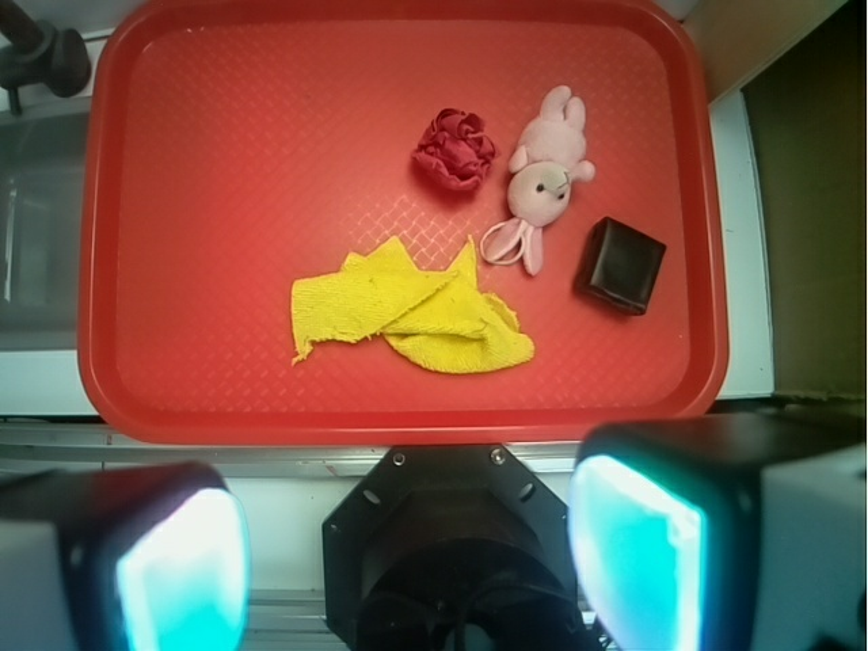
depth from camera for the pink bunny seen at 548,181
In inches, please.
10.0
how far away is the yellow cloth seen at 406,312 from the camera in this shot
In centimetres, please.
27.0
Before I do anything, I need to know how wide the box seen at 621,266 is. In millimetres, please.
45
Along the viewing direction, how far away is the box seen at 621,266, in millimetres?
264
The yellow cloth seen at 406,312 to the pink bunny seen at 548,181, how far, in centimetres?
11.2
